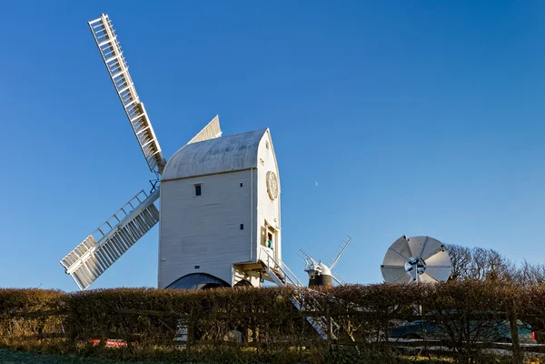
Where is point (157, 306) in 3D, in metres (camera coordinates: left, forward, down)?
(2.92, 13.24, 3.16)

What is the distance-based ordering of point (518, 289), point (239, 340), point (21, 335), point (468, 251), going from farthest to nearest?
point (468, 251)
point (21, 335)
point (239, 340)
point (518, 289)

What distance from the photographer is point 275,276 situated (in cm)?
2369

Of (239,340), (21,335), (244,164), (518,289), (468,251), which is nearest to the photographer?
(518,289)

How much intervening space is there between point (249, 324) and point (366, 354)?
288 centimetres

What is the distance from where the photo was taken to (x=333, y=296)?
11695mm

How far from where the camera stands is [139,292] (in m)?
13.5

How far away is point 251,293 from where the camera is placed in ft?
40.7

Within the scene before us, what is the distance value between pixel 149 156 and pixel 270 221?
7538mm

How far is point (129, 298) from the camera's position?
13.6 metres

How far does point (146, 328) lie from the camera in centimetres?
1320

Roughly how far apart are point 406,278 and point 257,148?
9.26 meters

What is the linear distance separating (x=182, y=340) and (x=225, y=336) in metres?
1.20

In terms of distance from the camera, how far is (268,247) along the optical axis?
24438 mm

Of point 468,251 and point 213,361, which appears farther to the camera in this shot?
point 468,251

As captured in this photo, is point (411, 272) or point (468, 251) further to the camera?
point (468, 251)

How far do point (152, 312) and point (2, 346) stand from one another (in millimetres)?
5562

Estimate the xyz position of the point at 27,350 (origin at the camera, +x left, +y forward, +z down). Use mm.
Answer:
(6917, 14703, 4761)

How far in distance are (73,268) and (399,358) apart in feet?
57.6

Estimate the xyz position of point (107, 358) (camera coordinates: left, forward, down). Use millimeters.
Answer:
(4205, 13273, 4506)

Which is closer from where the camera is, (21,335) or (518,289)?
(518,289)

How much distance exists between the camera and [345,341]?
451 inches

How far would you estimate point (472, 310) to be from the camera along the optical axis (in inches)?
413
